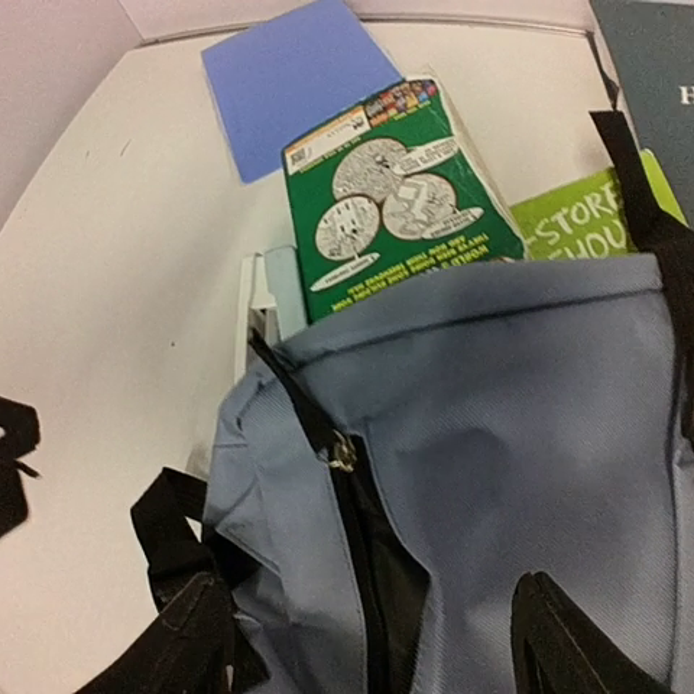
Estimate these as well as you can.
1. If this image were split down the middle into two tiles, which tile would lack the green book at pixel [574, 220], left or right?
Left.
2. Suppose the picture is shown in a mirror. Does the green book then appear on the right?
No.
